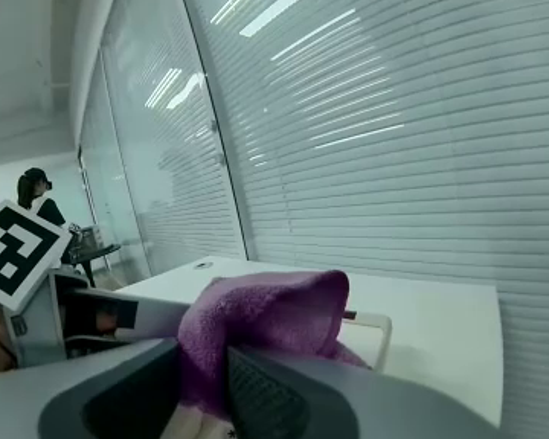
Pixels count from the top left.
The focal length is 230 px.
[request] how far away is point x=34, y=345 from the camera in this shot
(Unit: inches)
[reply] 2.7 in
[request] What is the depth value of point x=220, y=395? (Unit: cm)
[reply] 8.7 cm
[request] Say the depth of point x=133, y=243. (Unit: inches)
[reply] 65.4 in
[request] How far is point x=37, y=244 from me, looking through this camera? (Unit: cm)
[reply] 9.3 cm
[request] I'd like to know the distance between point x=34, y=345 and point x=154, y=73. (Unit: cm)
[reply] 113.8 cm
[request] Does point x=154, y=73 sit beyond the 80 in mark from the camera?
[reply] nope
